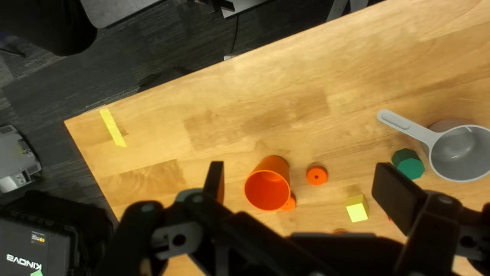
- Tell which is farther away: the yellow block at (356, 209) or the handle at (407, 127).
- The yellow block lies farther out.
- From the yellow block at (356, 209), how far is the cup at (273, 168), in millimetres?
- My estimate is 169 mm.
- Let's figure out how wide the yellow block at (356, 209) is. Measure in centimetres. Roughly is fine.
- I'd say 4 cm.
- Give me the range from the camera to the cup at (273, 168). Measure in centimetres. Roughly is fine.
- Around 45 cm.
